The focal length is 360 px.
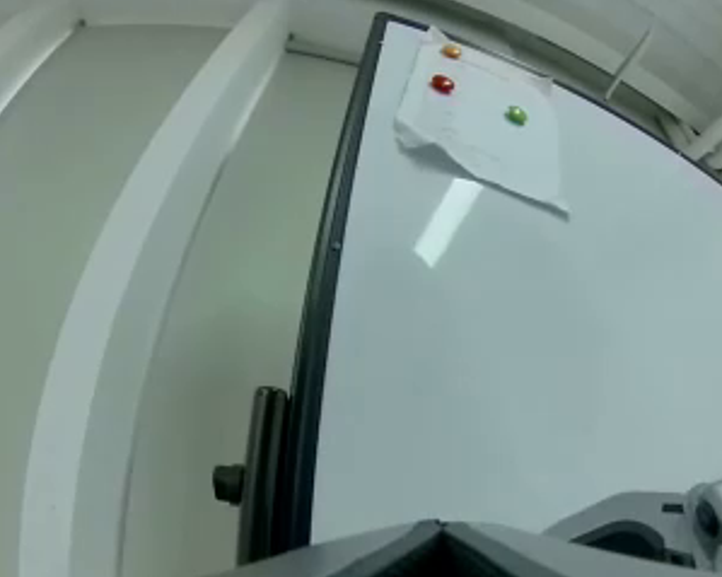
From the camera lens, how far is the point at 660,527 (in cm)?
12.2

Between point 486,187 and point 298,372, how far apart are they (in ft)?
0.858

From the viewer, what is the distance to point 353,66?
1362mm

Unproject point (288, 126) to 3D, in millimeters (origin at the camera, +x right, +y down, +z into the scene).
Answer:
(-228, -491, 1108)

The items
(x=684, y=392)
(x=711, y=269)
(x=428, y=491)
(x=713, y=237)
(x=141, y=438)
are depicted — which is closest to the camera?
(x=428, y=491)

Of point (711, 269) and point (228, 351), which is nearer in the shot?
point (711, 269)

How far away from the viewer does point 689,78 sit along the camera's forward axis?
1280 mm

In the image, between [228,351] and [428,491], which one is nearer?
[428,491]

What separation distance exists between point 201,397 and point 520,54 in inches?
68.15

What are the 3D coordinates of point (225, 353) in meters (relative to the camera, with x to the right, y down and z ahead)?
(-0.277, 0.126, 0.733)

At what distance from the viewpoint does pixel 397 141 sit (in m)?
0.364

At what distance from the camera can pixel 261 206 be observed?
93.7 centimetres

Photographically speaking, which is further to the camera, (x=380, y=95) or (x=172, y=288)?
(x=172, y=288)

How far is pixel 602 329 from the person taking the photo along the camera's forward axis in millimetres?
294

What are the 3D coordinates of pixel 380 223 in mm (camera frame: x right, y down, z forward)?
(15, -55, 307)

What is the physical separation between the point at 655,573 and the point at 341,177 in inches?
12.96

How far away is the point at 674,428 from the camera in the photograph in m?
0.252

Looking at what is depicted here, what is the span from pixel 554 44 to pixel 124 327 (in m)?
1.913

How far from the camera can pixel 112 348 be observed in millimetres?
545

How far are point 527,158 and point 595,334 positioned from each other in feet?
0.749

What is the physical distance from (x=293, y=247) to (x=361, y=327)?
0.665 meters

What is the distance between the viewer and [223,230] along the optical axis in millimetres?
879

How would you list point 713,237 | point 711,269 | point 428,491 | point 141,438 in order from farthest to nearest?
point 141,438 > point 713,237 > point 711,269 > point 428,491
